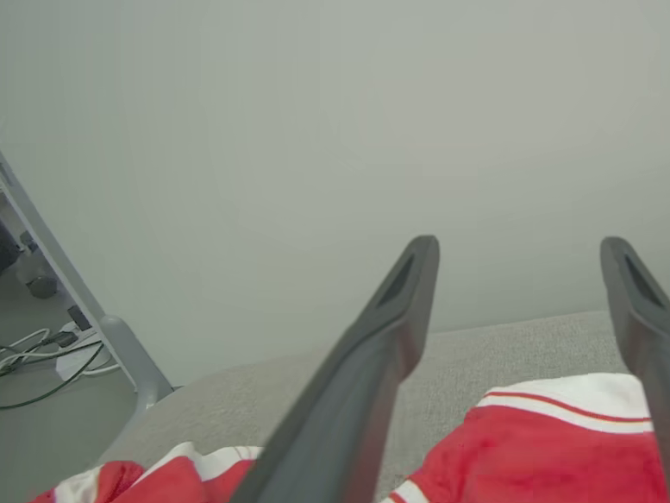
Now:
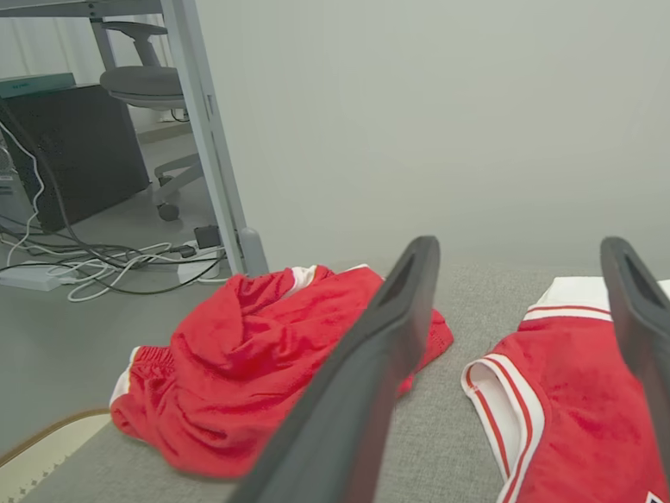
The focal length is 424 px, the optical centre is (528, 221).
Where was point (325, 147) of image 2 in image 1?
[171, 202]
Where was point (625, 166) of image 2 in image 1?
[559, 158]
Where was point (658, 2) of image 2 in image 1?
out of view
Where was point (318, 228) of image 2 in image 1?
[196, 299]
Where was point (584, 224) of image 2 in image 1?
[523, 235]
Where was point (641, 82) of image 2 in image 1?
[559, 51]
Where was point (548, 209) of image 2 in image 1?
[476, 225]
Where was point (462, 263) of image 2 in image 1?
hidden
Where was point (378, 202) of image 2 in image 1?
[262, 255]
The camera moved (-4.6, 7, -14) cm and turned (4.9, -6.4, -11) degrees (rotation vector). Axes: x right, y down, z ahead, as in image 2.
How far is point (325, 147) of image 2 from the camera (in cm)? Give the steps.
Match in image 1: (171, 202)
Lens distortion: too large to triangulate
Depth ~ 75.7 cm
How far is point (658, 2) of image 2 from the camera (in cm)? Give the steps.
Match in image 1: out of view, so can't triangulate
Depth ~ 59.3 cm
